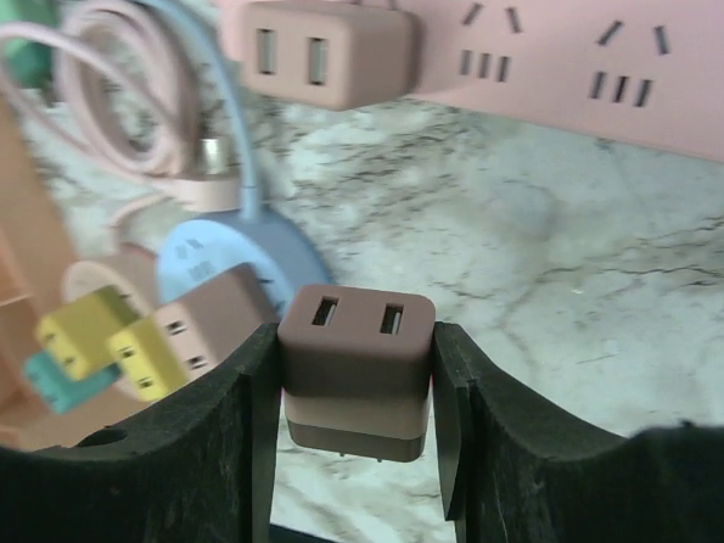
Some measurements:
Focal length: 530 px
> Estimate the distance that separates the point at [45, 219] and the point at [372, 145].
Options: 0.282m | 0.521m
0.282m
> Estimate the distance that separates the point at [702, 253] and the point at [197, 91].
Options: 0.239m | 0.115m | 0.056m | 0.496m
0.239m
> Estimate the distance that separates the point at [62, 27] and the point at [197, 50].
Options: 0.304m | 0.038m | 0.153m | 0.077m
0.077m
